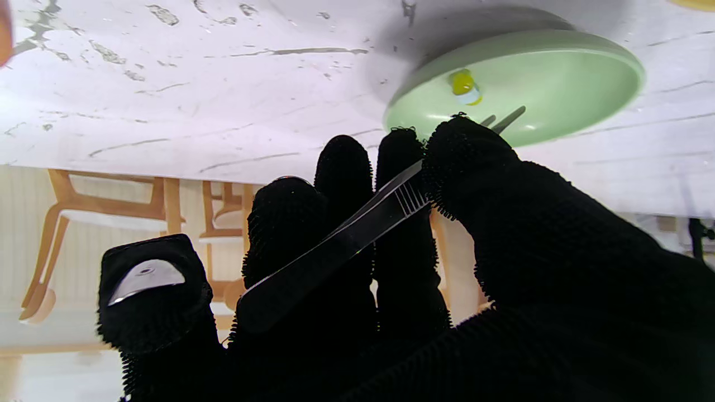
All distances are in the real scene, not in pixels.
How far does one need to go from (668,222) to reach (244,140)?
0.931 meters

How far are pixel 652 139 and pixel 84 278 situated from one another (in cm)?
60.3

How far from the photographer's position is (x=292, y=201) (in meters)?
0.088

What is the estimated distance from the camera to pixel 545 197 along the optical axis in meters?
0.063

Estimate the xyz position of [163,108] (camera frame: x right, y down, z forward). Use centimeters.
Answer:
(-10.9, -5.5, 18.0)

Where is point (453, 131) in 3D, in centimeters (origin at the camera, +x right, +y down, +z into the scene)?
(2.9, -1.9, 8.4)

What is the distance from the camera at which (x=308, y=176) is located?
0.322 m

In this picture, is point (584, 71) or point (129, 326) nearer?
point (129, 326)

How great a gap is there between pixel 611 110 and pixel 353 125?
130 mm

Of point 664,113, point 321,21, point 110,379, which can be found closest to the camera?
point 321,21

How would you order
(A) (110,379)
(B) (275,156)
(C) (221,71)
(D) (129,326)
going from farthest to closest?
(A) (110,379)
(B) (275,156)
(C) (221,71)
(D) (129,326)

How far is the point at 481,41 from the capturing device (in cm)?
10.4

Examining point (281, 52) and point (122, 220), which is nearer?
point (281, 52)

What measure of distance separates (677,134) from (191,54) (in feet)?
0.965

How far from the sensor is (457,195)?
0.076 metres

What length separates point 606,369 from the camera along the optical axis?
0.043 meters

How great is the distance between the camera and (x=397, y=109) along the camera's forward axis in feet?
0.456

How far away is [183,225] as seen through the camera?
41.7 centimetres

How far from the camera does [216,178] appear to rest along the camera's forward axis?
0.340 metres

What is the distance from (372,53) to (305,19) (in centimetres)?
3.1

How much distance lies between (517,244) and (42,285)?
21.29 inches

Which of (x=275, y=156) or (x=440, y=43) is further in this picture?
(x=275, y=156)

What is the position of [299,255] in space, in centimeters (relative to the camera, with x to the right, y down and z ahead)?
(-1.4, 1.6, 9.0)
